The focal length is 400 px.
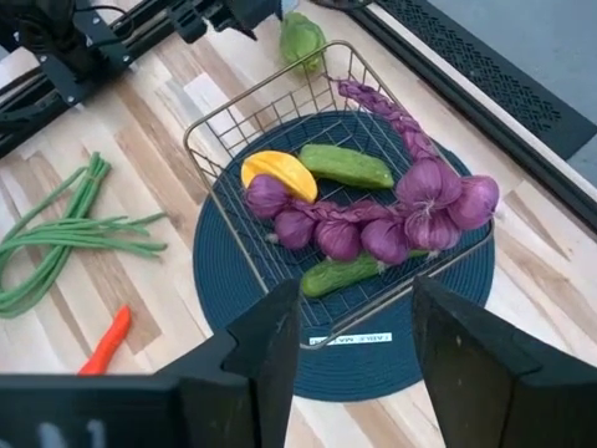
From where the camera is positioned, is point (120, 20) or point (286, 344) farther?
point (120, 20)

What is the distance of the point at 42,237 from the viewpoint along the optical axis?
57.7 centimetres

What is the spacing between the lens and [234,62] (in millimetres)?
636

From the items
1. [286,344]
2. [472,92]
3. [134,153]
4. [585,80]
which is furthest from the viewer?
[585,80]

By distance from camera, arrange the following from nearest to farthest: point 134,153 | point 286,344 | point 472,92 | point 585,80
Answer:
point 286,344 < point 472,92 < point 134,153 < point 585,80

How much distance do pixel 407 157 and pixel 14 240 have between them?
56.0 centimetres

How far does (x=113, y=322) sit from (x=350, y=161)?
1.199ft

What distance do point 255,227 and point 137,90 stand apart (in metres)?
0.318

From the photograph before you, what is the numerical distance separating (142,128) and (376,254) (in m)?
0.424

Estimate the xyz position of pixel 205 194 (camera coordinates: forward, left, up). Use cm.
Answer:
(57.5, 13.0, 4.1)

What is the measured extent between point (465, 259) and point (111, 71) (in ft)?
1.972

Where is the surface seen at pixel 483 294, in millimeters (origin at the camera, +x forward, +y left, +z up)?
(464, -219, -83)

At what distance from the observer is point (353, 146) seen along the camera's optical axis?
21.77 inches

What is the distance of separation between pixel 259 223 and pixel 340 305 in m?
0.153

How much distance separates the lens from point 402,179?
33.3cm

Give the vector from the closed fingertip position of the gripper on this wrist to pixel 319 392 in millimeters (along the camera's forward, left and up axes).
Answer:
(357, -8, -177)

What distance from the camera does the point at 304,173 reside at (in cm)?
50.2

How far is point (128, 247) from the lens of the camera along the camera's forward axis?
22.13 inches

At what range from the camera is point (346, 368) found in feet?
1.535

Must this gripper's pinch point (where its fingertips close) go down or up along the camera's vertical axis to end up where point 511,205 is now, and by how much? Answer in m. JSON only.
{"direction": "up", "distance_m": 0.042}

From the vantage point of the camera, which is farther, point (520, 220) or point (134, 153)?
point (134, 153)

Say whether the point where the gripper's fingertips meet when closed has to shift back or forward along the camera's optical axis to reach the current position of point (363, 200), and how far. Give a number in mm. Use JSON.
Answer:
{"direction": "forward", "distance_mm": 371}

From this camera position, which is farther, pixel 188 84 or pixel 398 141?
pixel 188 84

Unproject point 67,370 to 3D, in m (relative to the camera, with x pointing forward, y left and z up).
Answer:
(0.534, 0.300, -0.191)

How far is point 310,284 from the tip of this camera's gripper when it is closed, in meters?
0.369

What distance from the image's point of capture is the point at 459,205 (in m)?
0.340

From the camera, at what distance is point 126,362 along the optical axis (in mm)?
523
